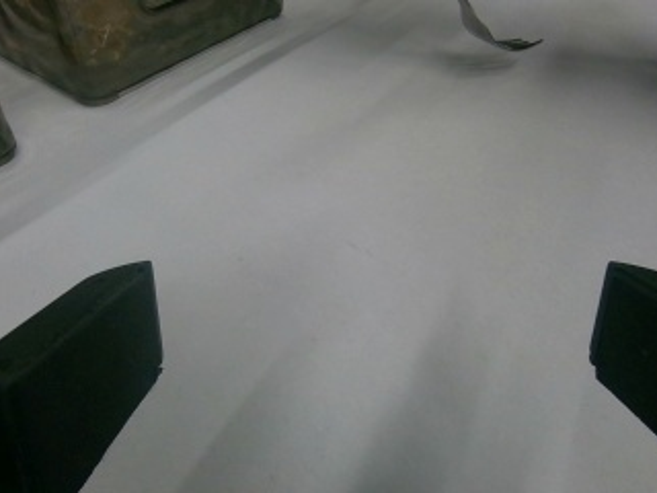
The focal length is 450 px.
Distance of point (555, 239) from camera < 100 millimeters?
no
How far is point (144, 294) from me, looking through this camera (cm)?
about 8 centimeters
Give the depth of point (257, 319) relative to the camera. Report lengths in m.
about 0.14 meters
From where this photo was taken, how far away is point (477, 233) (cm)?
about 18 centimeters
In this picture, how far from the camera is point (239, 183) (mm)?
about 182 millimeters
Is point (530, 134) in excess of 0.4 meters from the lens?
no
